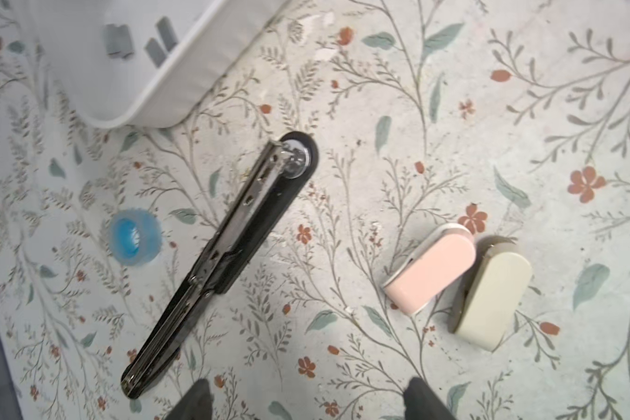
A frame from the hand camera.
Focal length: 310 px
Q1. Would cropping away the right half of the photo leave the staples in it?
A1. yes

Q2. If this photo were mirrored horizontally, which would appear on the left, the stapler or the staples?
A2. the stapler

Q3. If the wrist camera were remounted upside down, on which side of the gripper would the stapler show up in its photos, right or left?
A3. right

